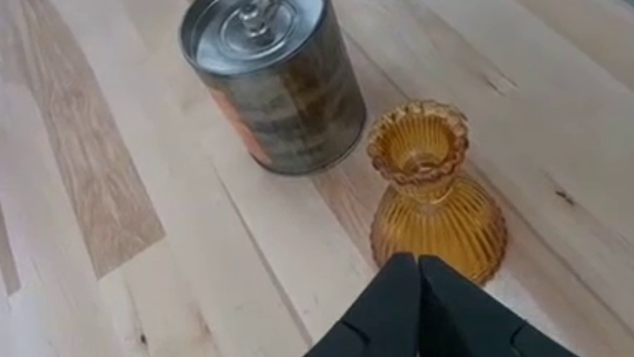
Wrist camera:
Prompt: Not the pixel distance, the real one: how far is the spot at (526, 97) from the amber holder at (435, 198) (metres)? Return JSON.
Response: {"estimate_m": 0.126}

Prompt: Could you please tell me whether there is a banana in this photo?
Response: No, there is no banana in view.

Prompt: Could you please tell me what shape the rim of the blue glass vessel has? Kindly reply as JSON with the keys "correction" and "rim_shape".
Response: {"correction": "The glass vessel is amber, not blue.", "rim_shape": "round with a scalloped edge"}

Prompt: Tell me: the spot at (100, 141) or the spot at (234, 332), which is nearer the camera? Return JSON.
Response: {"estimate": "spot at (234, 332)"}

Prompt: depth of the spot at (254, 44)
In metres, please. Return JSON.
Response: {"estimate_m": 0.255}

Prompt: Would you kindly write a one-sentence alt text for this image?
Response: A metal can and a ribbed amber glass vessel stand on a pale wooden surface, with dark gripper fingers reaching in from the bottom edge.

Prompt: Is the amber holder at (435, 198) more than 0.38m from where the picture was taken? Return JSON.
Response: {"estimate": false}

